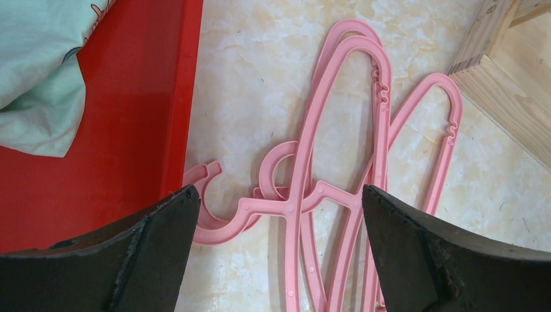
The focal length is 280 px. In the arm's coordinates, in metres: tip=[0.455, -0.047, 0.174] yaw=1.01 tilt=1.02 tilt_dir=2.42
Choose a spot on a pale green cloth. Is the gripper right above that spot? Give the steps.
Pale green cloth: at (47, 25)
Going straight down, the gripper lands at: (242, 192)
Error right in the image ≈ -0.171 m
Error up in the image ≈ 0.136 m
Image right, in the arm's axes = (cos(yaw), sin(yaw)) = (cos(1.01), sin(1.01)) = (0.532, 0.847)
Image up, in the arm's axes = (-sin(yaw), cos(yaw)) = (-0.847, 0.532)
Move = error right · image right + error up · image up = -0.171 · (0.532, 0.847) + 0.136 · (-0.847, 0.532) = (-0.206, -0.072) m
Goal = tip + move = (0.455, -0.047) + (-0.206, -0.072) = (0.249, -0.119) m
Length of the move = √((-0.206)² + (-0.072)²) = 0.218 m
Lined up (within 0.02 m)? 0.218 ≥ 0.02, so no
